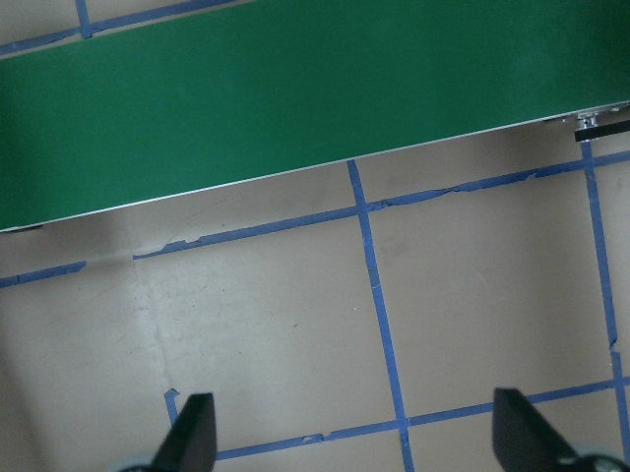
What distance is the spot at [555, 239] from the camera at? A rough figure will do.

Relative to the camera, the spot at [555, 239] sits at a depth of 483 millimeters.

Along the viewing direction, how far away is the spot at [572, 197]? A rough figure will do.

Relative to the camera, the spot at [572, 197] sits at a depth of 479 millimeters.

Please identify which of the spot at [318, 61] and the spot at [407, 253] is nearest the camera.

Comparing how far the spot at [318, 61] and the spot at [407, 253] are from the camera, the nearer is the spot at [318, 61].

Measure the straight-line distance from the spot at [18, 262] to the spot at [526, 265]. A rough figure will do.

Straight-line distance, the spot at [18, 262] to the spot at [526, 265]: 551 millimeters.

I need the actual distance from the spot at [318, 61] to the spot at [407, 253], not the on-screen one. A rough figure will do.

The actual distance between the spot at [318, 61] and the spot at [407, 253] is close to 215 millimeters.

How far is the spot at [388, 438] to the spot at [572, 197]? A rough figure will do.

The straight-line distance between the spot at [388, 438] and the spot at [572, 197] is 329 millimeters.

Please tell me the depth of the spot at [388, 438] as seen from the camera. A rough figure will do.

The estimated depth of the spot at [388, 438] from the camera is 508 millimeters.

